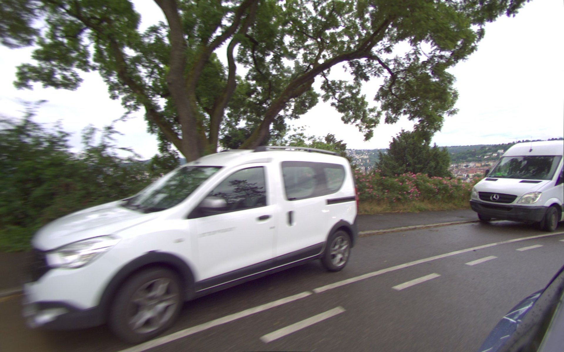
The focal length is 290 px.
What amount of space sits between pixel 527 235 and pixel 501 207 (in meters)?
1.40

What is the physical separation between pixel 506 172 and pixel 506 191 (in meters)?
1.22

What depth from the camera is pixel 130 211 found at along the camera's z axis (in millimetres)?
3084

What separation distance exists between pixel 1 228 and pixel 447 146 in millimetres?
24171

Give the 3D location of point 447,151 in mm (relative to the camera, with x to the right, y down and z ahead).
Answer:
(12345, -1460, 21232)

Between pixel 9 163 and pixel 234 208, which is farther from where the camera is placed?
pixel 9 163

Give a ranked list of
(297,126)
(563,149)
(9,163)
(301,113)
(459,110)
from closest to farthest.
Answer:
(9,163) → (563,149) → (459,110) → (301,113) → (297,126)

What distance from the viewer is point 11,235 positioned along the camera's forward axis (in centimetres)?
532

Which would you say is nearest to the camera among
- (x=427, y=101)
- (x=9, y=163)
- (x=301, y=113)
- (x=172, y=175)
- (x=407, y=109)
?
(x=172, y=175)

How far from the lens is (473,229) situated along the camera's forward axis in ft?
25.8

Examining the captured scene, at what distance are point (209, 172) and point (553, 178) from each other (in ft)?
31.2

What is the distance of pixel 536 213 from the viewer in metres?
7.75

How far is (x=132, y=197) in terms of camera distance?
3.88 metres

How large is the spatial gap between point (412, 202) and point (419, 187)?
1.36m

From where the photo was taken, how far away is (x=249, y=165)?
353 centimetres

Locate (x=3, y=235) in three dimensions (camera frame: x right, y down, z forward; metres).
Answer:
(-4.96, 1.09, 5.28)

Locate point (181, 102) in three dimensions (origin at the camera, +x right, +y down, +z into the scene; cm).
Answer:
(-245, -172, 739)

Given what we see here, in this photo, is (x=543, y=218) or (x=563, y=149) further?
(x=563, y=149)

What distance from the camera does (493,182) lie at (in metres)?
8.93

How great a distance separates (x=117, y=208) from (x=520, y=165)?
12185mm

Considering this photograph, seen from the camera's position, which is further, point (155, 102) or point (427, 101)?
point (427, 101)

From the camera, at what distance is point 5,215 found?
522cm

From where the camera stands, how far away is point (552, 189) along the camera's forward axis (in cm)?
789
